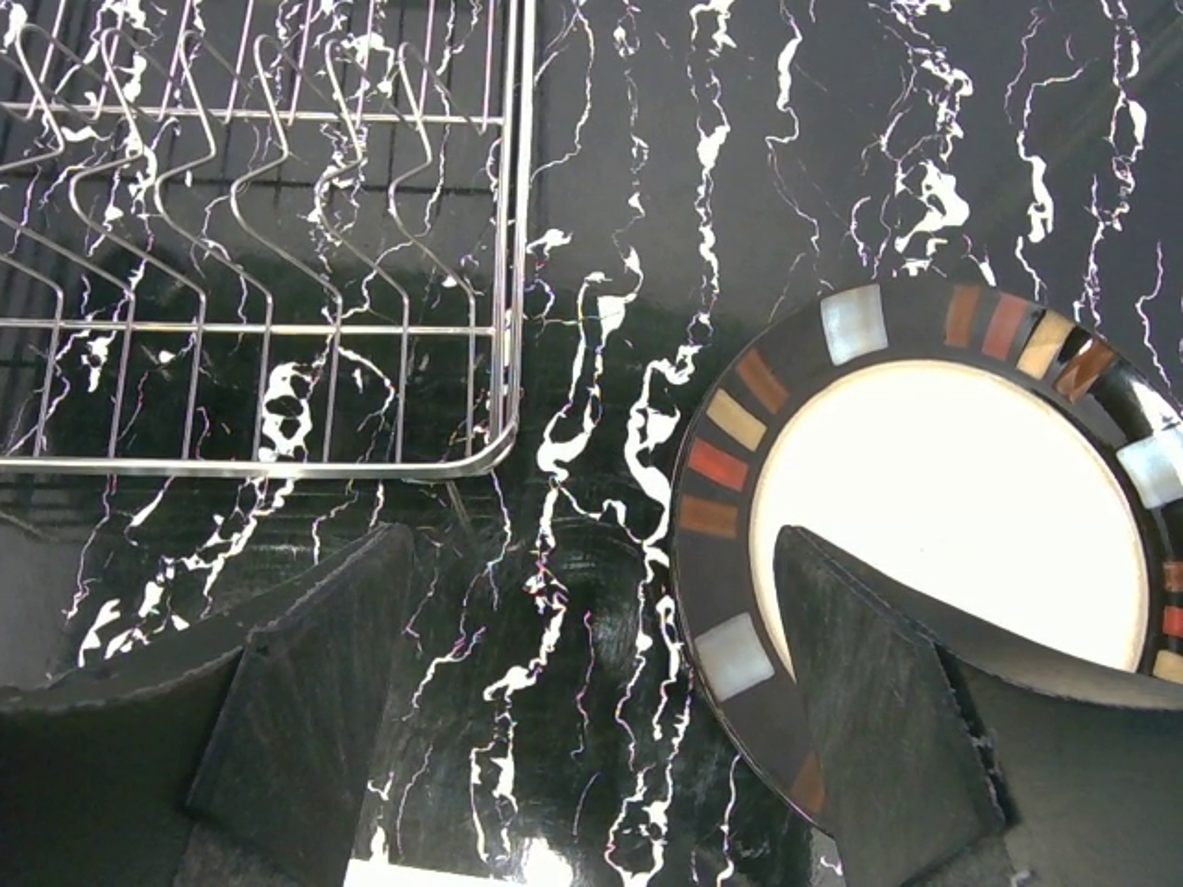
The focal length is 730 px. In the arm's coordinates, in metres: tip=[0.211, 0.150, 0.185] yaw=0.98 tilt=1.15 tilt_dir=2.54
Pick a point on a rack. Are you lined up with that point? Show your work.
Rack: pixel (265, 194)
Spot straight below the gripper: (588, 604)
Offset right in the image ~ -0.161 m
Offset up in the image ~ 0.200 m
Image right, in the arm's axes = (cos(yaw), sin(yaw)) = (cos(0.98), sin(0.98)) = (0.557, 0.830)
Image up, in the arm's axes = (-sin(yaw), cos(yaw)) = (-0.830, 0.557)
Move = offset right * image right + offset up * image up = -0.161 * (0.557, 0.830) + 0.200 * (-0.830, 0.557) = (-0.256, -0.022) m
Goal = tip + move = (0.211, 0.150) + (-0.256, -0.022) = (-0.045, 0.128) m
Distance to move = sqrt((-0.256)**2 + (-0.022)**2) = 0.257 m
Lined up (within 0.02 m)? 0.257 >= 0.02, so no
